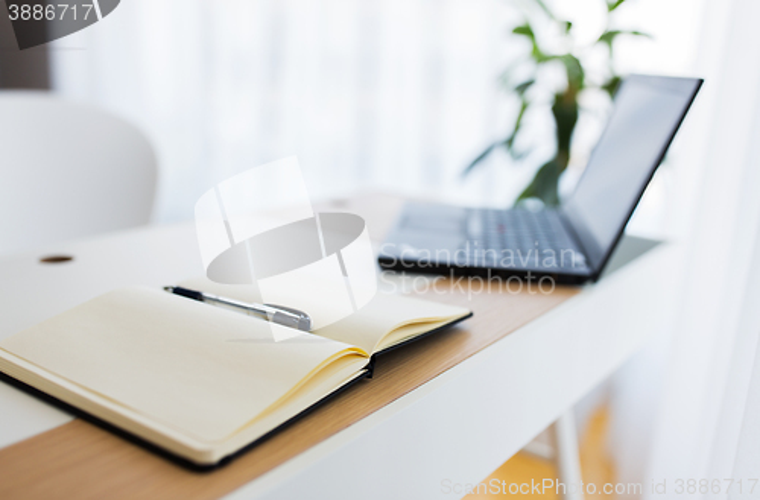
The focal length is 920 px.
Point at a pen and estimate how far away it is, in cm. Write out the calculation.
Location: (251, 309)
Opposite edges: (164, 287), (310, 322)
Size in the image = √((310 − 164)² + (322 − 287)²) = 150 px
True size ≈ 12.0 cm
Depth = focal length × true size / size in the image = 920 × 12.0 / 150 = 73.6 cm
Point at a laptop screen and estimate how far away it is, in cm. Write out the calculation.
Location: (627, 158)
Opposite edges: (584, 250), (668, 78)
Size in the image = √((668 − 584)² + (250 − 78)²) = 191 px
True size ≈ 19.7 cm
Depth = focal length × true size / size in the image = 920 × 19.7 / 191 = 94.9 cm
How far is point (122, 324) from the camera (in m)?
0.700
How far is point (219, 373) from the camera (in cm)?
64.4
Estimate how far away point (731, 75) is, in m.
0.997
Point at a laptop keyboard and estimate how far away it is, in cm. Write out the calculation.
Location: (520, 240)
Opposite edges: (467, 231), (581, 251)
Size in the image = √((581 − 467)² + (251 − 231)²) = 116 px
True size ≈ 12.3 cm
Depth = focal length × true size / size in the image = 920 × 12.3 / 116 = 97.6 cm
